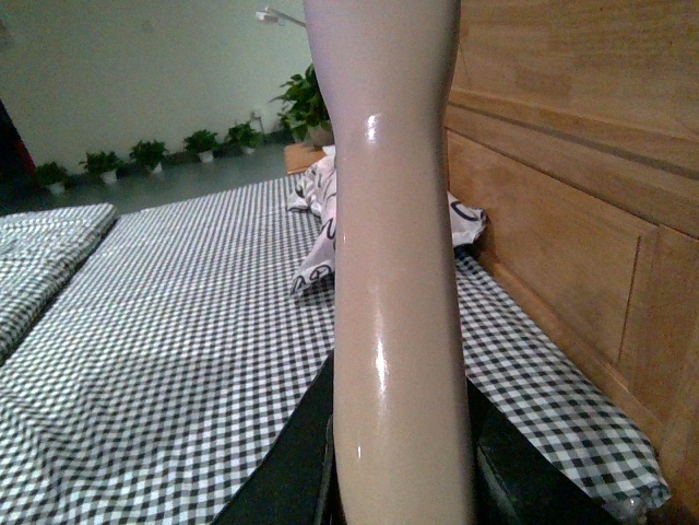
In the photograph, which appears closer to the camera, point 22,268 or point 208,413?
point 208,413

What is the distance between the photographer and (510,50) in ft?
2.01

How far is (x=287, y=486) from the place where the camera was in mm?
67

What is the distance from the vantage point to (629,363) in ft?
1.67

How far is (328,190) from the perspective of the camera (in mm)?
1016

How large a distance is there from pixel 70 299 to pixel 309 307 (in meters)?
0.66

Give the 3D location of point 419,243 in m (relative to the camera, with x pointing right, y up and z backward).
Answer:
(0.013, 0.005, -0.082)

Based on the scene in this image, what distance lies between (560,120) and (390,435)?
1.878 ft

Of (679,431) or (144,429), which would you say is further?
(144,429)

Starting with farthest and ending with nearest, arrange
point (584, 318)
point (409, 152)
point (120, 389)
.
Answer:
1. point (120, 389)
2. point (584, 318)
3. point (409, 152)

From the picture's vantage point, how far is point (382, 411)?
0.07 metres

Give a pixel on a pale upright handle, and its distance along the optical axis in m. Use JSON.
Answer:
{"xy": [393, 219], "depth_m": 0.083}

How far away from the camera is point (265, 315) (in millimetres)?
871

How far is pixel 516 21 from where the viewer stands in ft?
1.91

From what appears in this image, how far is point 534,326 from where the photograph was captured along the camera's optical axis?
689 mm

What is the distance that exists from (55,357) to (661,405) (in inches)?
39.76

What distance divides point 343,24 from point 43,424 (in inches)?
32.42

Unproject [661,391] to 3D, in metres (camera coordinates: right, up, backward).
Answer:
(0.335, -0.133, -0.463)
